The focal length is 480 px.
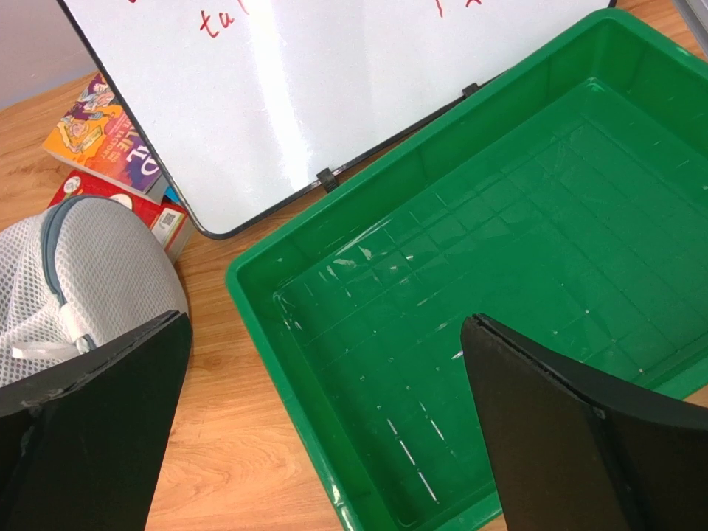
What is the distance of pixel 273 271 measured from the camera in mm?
402

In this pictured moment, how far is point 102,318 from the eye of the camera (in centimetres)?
31.9

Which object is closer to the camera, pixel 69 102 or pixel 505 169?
pixel 505 169

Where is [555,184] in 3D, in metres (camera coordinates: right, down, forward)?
(0.163, -0.065, 0.395)

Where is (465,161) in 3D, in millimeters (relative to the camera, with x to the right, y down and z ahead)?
(97, -90, 421)

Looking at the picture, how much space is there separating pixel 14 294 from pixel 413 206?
31.6 centimetres

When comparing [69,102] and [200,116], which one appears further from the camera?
[69,102]

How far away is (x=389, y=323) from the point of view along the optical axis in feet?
1.277

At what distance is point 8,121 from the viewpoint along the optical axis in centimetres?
64.5

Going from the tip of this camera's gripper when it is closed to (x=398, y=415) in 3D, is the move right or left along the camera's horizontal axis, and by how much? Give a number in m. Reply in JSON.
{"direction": "right", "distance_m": 0.043}

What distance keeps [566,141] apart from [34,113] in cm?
67.4

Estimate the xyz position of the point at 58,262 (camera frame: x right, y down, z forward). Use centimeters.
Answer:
(-19.8, -0.2, 30.5)

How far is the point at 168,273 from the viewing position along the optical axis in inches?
16.77

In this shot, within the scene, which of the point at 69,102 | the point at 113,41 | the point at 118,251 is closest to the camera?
the point at 118,251

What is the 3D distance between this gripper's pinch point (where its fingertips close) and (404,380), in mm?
237

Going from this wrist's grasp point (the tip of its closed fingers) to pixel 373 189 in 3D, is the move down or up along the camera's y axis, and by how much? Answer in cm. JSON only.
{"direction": "up", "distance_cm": 7.8}

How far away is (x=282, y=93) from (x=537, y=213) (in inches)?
9.30

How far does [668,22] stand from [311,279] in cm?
38.1

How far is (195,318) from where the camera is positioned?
44.2cm

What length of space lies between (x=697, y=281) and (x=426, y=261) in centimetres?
18.8

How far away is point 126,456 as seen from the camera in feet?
0.334

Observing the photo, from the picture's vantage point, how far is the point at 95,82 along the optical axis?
1.841 ft

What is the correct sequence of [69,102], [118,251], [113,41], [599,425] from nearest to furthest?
[599,425]
[118,251]
[113,41]
[69,102]

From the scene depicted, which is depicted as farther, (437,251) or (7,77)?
(7,77)

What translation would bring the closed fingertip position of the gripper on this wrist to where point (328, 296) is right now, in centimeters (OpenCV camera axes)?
(-1.3, 1.0, 26.2)

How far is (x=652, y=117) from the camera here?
391 mm

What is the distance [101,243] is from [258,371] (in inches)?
6.43
